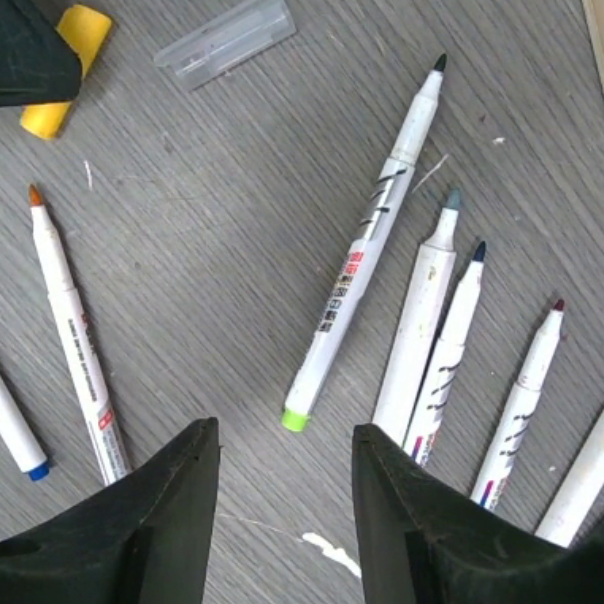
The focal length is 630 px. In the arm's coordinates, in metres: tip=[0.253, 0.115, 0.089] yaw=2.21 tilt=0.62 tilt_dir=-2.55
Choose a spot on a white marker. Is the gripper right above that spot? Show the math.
White marker: pixel (0, 405)
Spot straight below the gripper: (280, 353)
Gap right in the image ≈ -0.102 m
Gap up in the image ≈ -0.018 m
Image right, in the arm's axes = (cos(yaw), sin(yaw)) = (cos(2.21), sin(2.21)) = (-0.597, 0.803)
Image up, in the arm's axes = (-sin(yaw), cos(yaw)) = (-0.803, -0.597)
Move = gap right × image right + gap up × image up = -0.102 × (-0.597, 0.803) + (-0.018) × (-0.803, -0.597) = (0.075, -0.071) m
Target = tip + move = (0.253, 0.115) + (0.075, -0.071) = (0.328, 0.044) m
Length of the move = √(0.075² + (-0.071)²) = 0.103 m
Lined up (within 0.02 m)? 0.103 ≥ 0.02, so no
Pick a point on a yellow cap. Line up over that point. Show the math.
Yellow cap: pixel (84, 27)
Spot straight below the gripper: (280, 353)
Gap right in the image ≈ -0.059 m
Gap up in the image ≈ 0.105 m
Image right, in the arm's axes = (cos(yaw), sin(yaw)) = (cos(2.21), sin(2.21)) = (-0.597, 0.803)
Image up, in the arm's axes = (-sin(yaw), cos(yaw)) = (-0.803, -0.597)
Move = gap right × image right + gap up × image up = -0.059 × (-0.597, 0.803) + 0.105 × (-0.803, -0.597) = (-0.049, -0.110) m
Target = tip + move = (0.253, 0.115) + (-0.049, -0.110) = (0.204, 0.005) m
Length of the move = √((-0.049)² + (-0.110)²) = 0.120 m
Lined up before the move (within 0.02 m)? 0.120 ≥ 0.02, so no
